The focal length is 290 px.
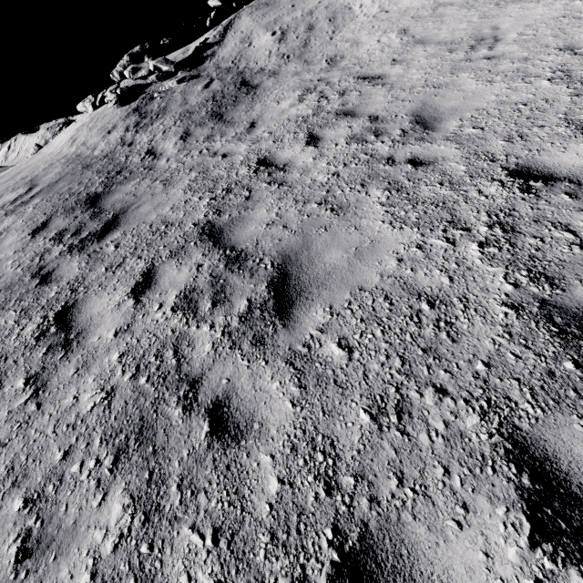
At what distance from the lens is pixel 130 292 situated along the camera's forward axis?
12.1 feet

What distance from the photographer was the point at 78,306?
375 cm

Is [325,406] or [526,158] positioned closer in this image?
[325,406]

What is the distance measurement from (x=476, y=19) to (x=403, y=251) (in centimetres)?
911

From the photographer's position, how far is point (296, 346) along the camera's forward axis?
2.53 m

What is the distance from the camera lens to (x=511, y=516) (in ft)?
4.90

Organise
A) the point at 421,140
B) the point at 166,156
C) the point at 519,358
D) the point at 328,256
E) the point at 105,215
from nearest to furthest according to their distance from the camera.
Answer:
the point at 519,358
the point at 328,256
the point at 421,140
the point at 105,215
the point at 166,156

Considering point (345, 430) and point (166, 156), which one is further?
point (166, 156)

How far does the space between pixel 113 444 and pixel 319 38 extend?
13.4m

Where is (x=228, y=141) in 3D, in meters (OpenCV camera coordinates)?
(-1.52, -3.59, 6.98)

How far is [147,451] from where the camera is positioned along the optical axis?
7.19ft

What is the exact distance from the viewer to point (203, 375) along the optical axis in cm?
255

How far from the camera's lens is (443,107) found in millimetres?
5078

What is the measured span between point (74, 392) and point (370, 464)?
8.95 feet

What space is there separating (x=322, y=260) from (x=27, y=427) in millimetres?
3186

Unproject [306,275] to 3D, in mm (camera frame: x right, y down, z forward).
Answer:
(162, -172, 3139)

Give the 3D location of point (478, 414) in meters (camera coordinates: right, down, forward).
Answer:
(1.19, 0.78, 1.85)

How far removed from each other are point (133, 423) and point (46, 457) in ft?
2.43

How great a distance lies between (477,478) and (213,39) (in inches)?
664

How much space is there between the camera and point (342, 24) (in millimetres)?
10844

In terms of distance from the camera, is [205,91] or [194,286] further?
[205,91]

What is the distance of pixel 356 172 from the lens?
445 centimetres

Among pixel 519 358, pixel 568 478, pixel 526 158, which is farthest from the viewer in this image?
pixel 526 158
